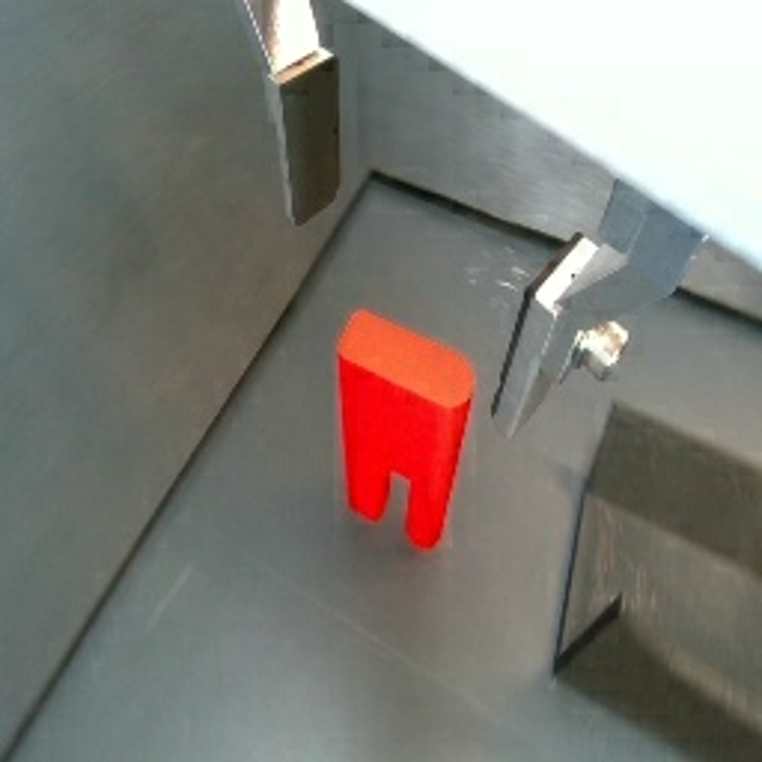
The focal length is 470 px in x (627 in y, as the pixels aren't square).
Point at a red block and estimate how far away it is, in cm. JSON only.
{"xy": [406, 397], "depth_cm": 17.5}
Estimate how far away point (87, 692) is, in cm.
21.6
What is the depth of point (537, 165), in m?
0.345
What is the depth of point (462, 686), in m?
0.218
